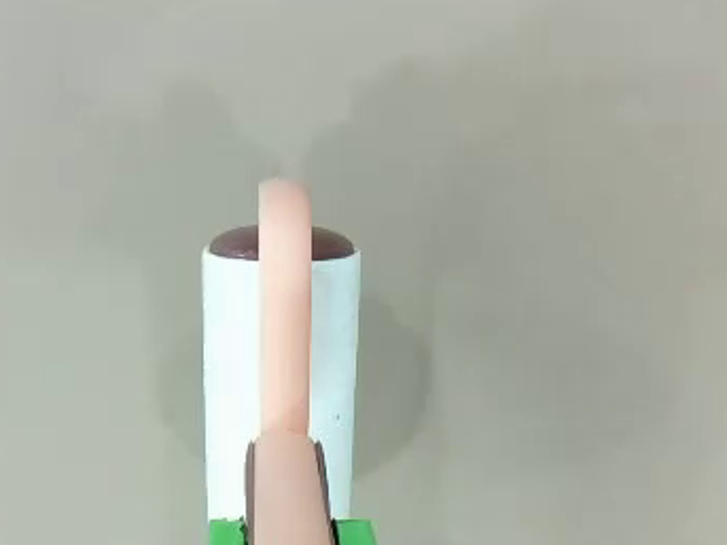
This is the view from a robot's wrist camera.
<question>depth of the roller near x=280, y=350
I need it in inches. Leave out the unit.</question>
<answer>6.4</answer>
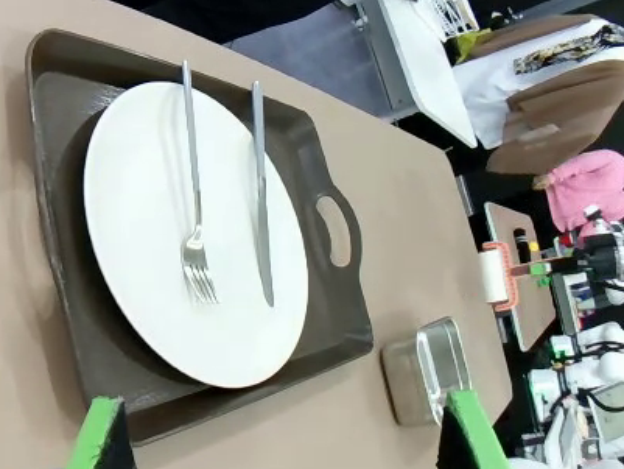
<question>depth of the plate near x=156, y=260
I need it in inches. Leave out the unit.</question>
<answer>15.6</answer>
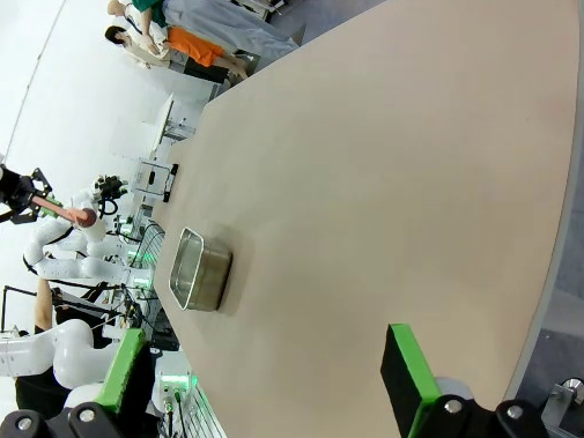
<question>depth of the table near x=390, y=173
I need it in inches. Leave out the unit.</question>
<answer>15.0</answer>
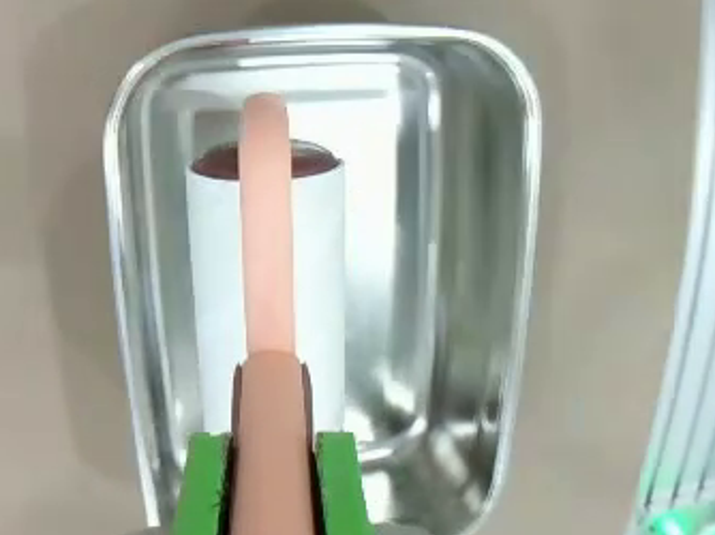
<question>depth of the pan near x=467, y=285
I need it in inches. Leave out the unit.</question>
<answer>11.2</answer>
